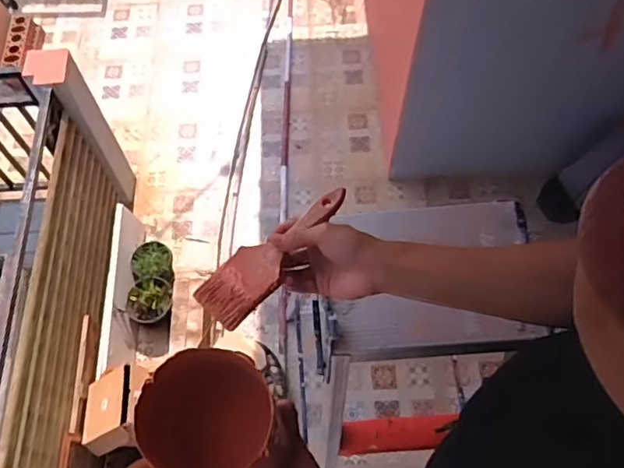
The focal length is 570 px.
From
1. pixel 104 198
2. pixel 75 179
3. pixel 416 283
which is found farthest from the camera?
pixel 104 198

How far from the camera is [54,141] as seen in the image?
94.50 inches

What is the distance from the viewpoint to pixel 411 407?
8.464 feet

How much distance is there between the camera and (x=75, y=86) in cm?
234.2

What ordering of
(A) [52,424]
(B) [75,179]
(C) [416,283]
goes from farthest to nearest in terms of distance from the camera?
(B) [75,179]
(A) [52,424]
(C) [416,283]

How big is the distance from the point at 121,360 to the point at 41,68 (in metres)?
1.293

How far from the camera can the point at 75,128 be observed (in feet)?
7.864

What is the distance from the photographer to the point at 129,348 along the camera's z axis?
101.79 inches

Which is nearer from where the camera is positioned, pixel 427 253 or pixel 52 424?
pixel 427 253

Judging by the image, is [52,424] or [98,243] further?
[98,243]

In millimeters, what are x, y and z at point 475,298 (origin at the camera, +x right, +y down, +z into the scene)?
(160, 64, 565)

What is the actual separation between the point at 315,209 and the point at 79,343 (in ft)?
6.579

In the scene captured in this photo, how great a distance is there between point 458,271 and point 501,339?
0.202 metres

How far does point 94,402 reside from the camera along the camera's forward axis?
2.207 metres

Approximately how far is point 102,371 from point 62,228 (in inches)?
25.25

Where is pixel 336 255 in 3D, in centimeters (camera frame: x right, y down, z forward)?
(2.5, 2.2, 59.2)

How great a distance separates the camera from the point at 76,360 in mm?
2267

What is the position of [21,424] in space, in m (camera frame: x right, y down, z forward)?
(-0.984, 0.647, 1.854)

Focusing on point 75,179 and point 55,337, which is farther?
point 75,179

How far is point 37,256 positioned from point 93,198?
468mm

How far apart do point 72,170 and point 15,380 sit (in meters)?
0.949

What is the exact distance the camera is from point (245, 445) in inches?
13.32

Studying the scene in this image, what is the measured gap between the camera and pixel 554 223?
2.711 metres
